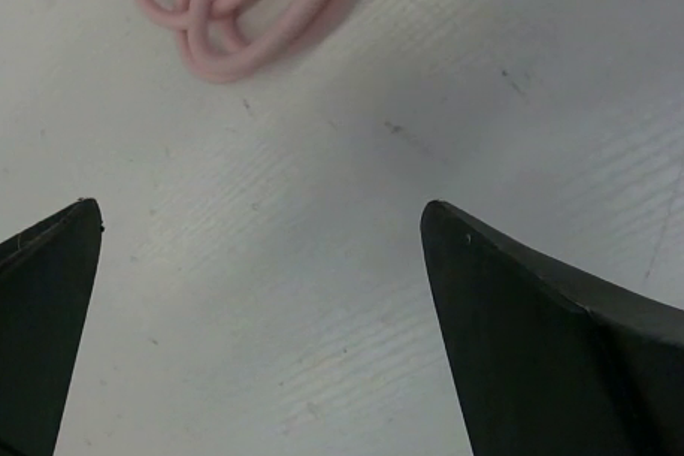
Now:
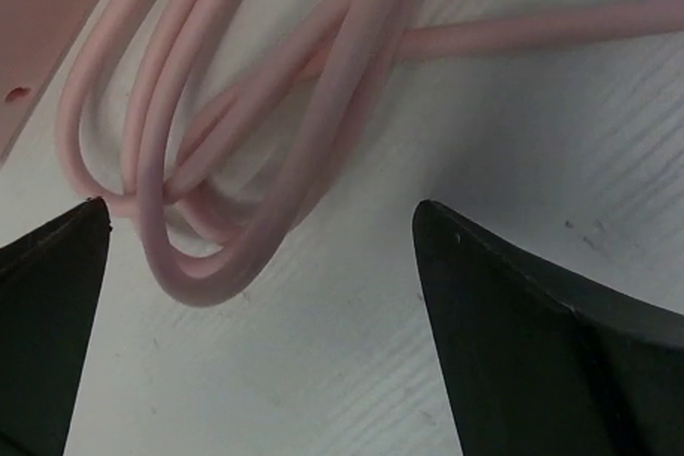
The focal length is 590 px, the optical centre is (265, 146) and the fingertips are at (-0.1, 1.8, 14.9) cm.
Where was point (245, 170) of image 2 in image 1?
[270, 6]
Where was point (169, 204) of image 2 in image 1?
[210, 20]
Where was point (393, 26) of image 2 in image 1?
out of view
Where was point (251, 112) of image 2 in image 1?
out of view
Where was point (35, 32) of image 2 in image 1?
out of view
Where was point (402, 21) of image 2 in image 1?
out of view
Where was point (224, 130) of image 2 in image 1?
out of view
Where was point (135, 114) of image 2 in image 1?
out of view
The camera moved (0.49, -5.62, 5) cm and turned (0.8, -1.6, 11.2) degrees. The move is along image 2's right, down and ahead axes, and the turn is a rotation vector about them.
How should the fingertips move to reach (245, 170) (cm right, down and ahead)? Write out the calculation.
In image 1: (270, 6)
Lens distortion: small
With the camera's turn undone = (270, 6) rotated by (-0.8, 1.6, -11.2) degrees = (260, 15)
Parallax in y = 15 - 170 = -155 px
Pixels from centre = 15 - 146 = -131 px
Depth = (focal length * move down - pixels from centre * move ahead) / parallax = (590 * (-5.62) - (-131) * 5) / (-155) = (-3315.8 - (-655)) / (-155) = -2660.8 / (-155) = 17.2 cm
Right of the camera = (x - centre x) * depth / focal length = (245 - 265) * 17.2 / 590 = -0.6 cm
Down from the camera = (y - centre y) * depth / focal length = (170 - 146) * 17.2 / 590 = 0.7 cm
Offset = (right, down, depth) - fingertips = (-0.6, 0.7, 17.2) - (-0.1, 1.8, 14.9) = (-0.5, -1.1, 2.3) cm
Between the fingers? no
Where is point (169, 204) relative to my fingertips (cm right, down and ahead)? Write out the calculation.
In image 1: (210, 20)
Lens distortion: small
With the camera's turn undone = (210, 20) rotated by (-0.8, 1.6, -11.2) degrees = (204, 40)
Parallax in y = 40 - 204 = -164 px
Pixels from centre = 40 - 146 = -106 px
Depth = (focal length * move down - pixels from centre * move ahead) / parallax = (590 * (-5.62) - (-106) * 5) / (-164) = (-3315.8 - (-530)) / (-164) = -2785.8 / (-164) = 17.0 cm
Right of the camera = (x - centre x) * depth / focal length = (169 - 265) * 17.0 / 590 = -2.8 cm
Down from the camera = (y - centre y) * depth / focal length = (204 - 146) * 17.0 / 590 = 1.7 cm
Offset = (right, down, depth) - fingertips = (-2.8, 1.7, 17.0) - (-0.1, 1.8, 14.9) = (-2.7, -0.1, 2.1) cm
Between the fingers? maybe
